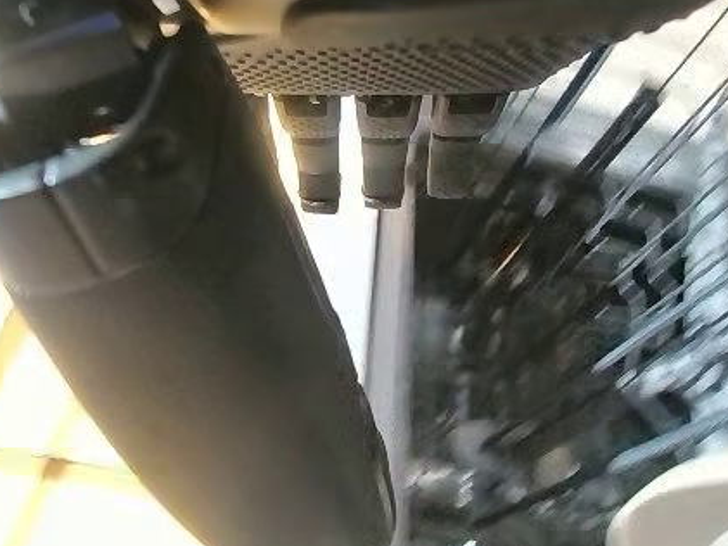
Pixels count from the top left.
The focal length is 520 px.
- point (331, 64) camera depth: 6.9 cm.
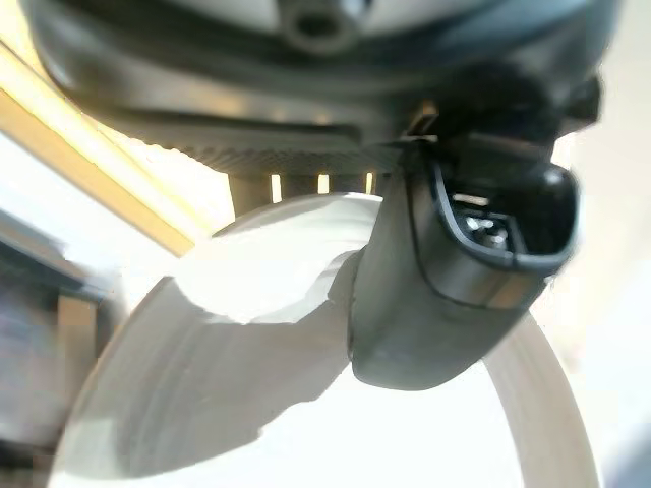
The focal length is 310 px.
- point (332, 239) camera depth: 11.4 cm.
